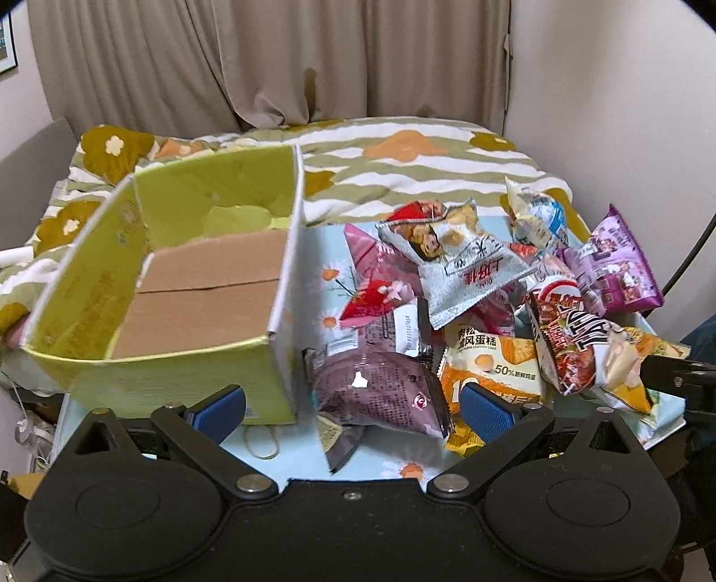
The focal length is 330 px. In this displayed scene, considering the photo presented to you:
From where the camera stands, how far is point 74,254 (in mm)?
258

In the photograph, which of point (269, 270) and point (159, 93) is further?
point (159, 93)

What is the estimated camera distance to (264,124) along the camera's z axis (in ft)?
3.734

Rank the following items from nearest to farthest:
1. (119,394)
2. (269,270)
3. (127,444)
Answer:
1. (127,444)
2. (119,394)
3. (269,270)

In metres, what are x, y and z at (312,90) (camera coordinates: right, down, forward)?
(-0.167, -0.904, 1.141)

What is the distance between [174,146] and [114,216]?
3.097ft

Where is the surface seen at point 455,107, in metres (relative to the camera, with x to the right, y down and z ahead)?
(0.474, -0.940, 1.281)

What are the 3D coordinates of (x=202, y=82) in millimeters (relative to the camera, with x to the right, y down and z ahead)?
(-642, -974, 1066)

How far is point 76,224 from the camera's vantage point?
0.760 m

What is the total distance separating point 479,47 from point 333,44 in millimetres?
641

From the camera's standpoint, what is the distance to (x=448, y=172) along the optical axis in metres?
0.909

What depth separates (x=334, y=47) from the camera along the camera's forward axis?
1.032 metres

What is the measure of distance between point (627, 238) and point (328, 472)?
0.388 metres

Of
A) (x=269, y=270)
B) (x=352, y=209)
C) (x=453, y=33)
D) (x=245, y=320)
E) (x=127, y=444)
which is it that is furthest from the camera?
(x=453, y=33)

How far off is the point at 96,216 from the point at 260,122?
1050 mm

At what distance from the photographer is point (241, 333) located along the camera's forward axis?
337 mm

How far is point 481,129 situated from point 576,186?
477 millimetres

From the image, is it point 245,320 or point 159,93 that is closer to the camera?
point 245,320

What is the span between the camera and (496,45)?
1.004 meters

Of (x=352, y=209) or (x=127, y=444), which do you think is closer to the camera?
(x=127, y=444)

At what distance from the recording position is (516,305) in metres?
0.294

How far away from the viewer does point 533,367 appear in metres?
0.244

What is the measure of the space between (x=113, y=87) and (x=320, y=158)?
1.103 metres
